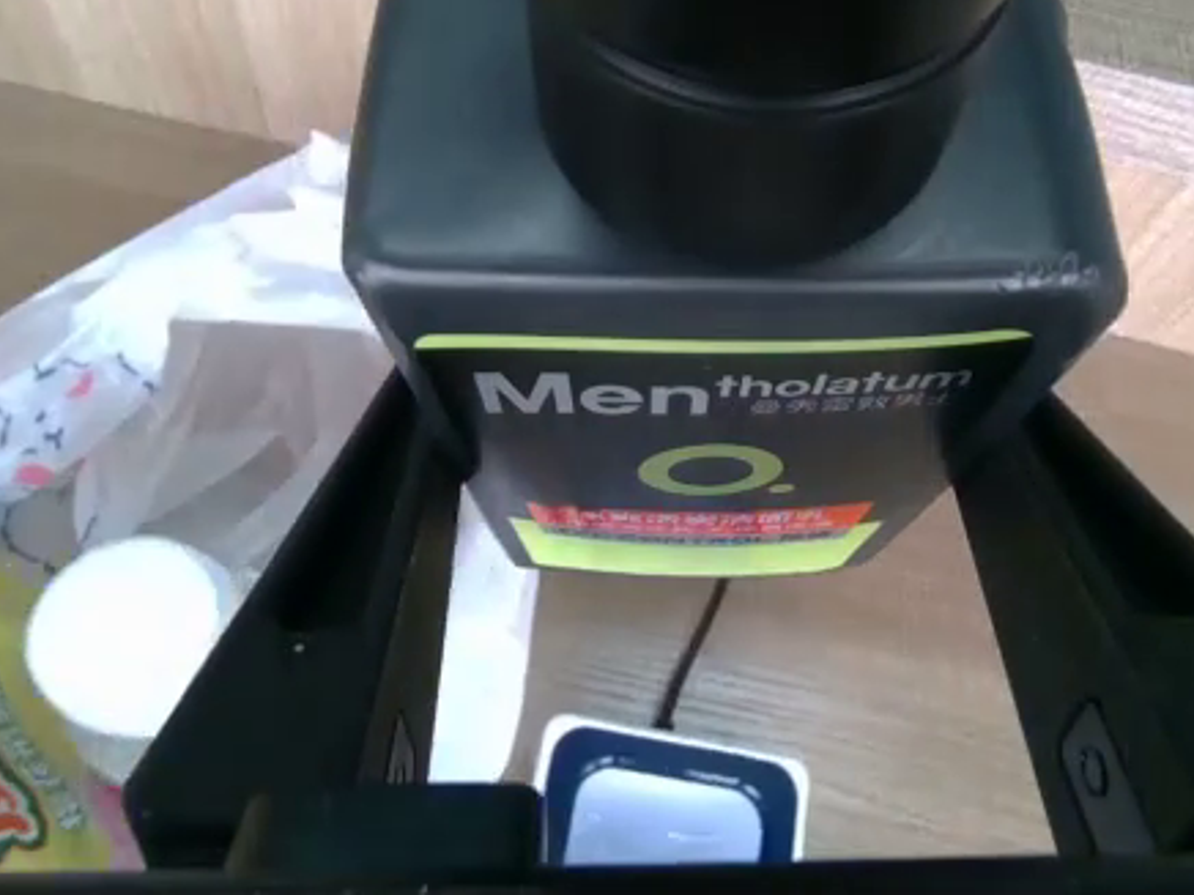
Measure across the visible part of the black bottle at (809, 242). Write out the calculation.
Real size ~ 6.3 cm
Opposite edges: (346, 242), (1115, 242)
Apparent size = 1115 - 346 = 769 px
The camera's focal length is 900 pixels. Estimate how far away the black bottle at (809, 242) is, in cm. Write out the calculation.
Depth = focal length * real size / apparent size = 900 * 6.3 / 769 = 7.4 cm
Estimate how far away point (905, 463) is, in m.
0.10
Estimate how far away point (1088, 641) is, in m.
0.08
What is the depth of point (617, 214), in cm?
7.0
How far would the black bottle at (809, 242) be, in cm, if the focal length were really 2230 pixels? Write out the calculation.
Depth = focal length * real size / apparent size = 2230 * 6.3 / 769 = 18.3 cm
